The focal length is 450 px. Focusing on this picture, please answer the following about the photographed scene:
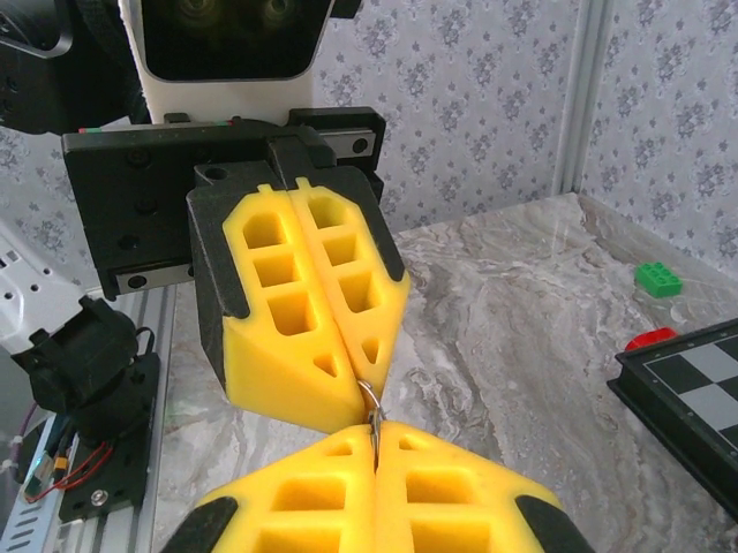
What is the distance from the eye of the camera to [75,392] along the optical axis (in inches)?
15.25

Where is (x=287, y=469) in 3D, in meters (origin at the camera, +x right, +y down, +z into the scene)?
(-0.013, 0.031, 0.073)

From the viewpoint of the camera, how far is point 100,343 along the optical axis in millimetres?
398

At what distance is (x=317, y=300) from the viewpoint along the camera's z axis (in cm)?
11.1

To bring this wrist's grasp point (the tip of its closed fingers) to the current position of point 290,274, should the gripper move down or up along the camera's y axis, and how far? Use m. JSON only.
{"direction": "up", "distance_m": 0.036}

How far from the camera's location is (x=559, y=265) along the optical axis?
2.102 feet

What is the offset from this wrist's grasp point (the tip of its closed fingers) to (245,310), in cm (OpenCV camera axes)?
(-3.0, -2.8, 1.0)

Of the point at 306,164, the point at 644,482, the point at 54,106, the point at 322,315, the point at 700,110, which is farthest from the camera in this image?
the point at 700,110

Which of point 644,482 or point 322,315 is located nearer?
point 322,315

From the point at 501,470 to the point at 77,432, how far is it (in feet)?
1.63

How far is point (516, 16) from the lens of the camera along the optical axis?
0.68 m

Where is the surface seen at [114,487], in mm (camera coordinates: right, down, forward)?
(-236, 195, 411)

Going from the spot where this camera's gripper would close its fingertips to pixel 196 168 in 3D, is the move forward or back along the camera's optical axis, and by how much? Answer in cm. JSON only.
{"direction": "forward", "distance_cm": 3.4}

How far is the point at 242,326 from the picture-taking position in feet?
0.33

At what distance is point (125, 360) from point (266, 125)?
363 millimetres

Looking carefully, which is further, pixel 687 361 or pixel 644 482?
pixel 687 361

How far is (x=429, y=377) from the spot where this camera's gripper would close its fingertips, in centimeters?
41.3

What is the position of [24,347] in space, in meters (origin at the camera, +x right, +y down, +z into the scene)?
(-0.280, 0.057, 0.361)

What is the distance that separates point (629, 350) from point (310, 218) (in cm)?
43.0

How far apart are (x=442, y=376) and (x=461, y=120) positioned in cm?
45.6

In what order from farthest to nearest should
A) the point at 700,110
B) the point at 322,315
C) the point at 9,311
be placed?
the point at 700,110 → the point at 9,311 → the point at 322,315

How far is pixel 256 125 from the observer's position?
5.55 inches

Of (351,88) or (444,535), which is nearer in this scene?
(444,535)

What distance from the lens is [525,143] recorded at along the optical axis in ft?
2.65

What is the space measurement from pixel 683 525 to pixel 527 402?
5.99 inches

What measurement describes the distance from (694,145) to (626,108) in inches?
5.28

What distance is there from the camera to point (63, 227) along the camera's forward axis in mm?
652
